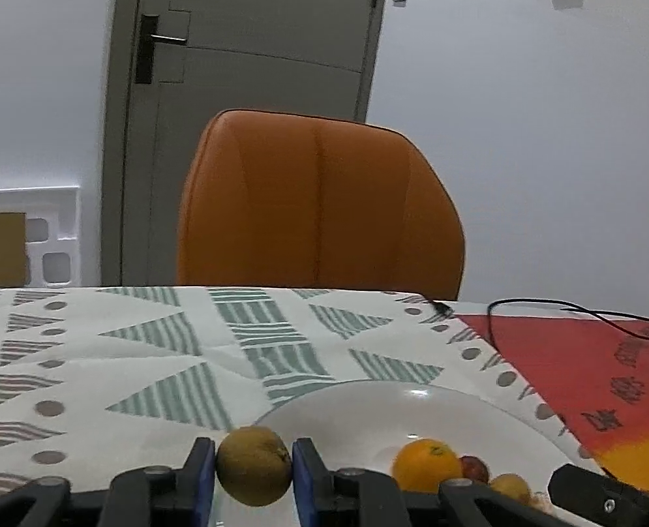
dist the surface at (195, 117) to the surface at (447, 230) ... 104.9 centimetres
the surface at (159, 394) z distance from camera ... 28.7 centimetres
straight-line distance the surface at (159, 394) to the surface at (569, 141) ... 96.7 centimetres
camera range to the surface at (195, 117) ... 152.1 centimetres
